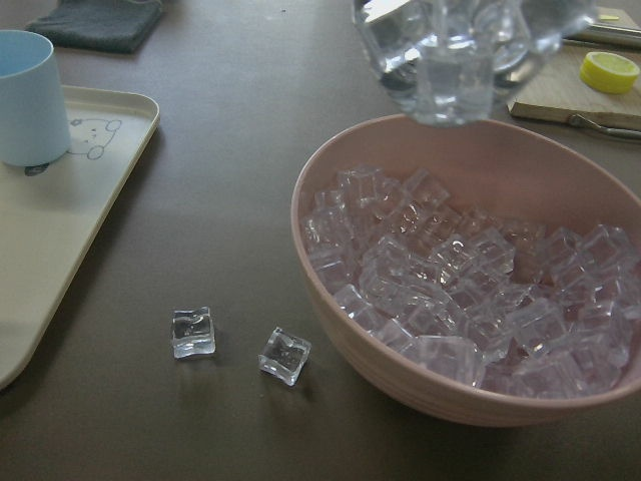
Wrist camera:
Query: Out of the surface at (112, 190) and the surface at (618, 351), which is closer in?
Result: The surface at (618, 351)
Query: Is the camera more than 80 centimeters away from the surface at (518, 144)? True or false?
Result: False
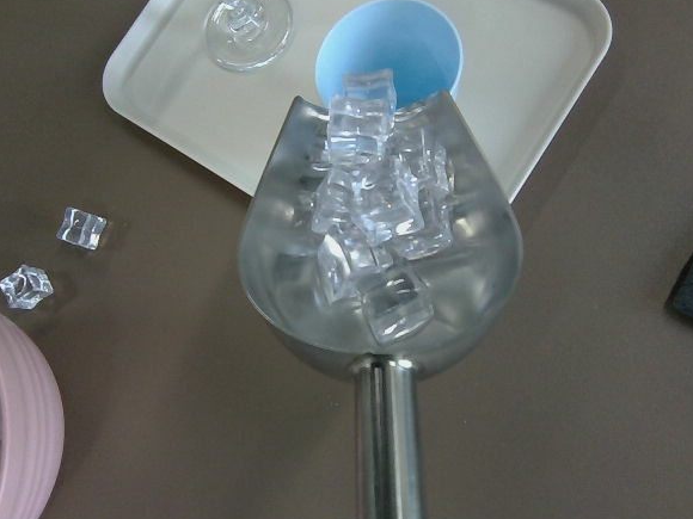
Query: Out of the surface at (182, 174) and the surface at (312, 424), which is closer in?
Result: The surface at (312, 424)
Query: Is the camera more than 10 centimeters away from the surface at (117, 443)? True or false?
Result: True
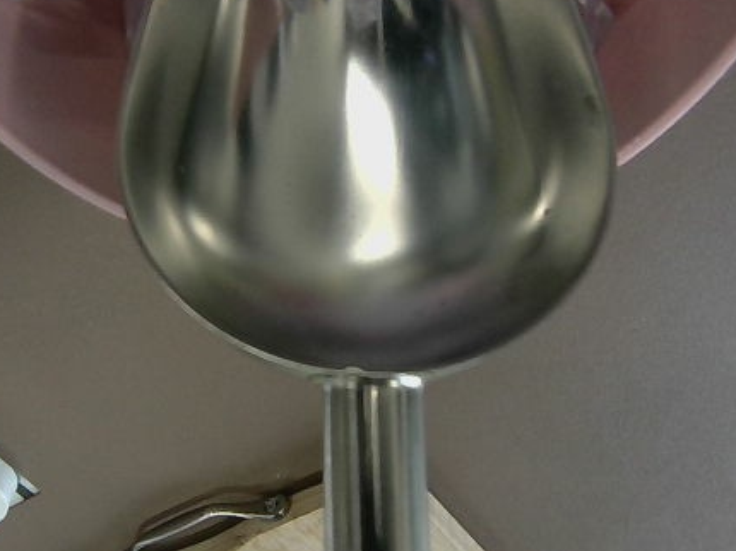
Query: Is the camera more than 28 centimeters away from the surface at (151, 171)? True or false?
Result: False
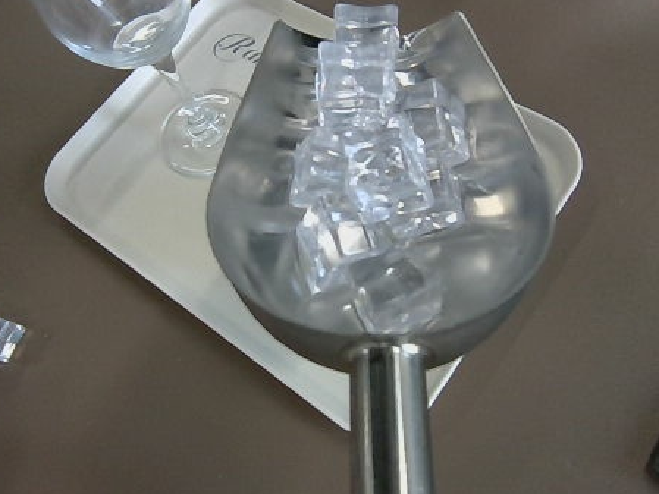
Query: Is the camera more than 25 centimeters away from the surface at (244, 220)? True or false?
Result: False
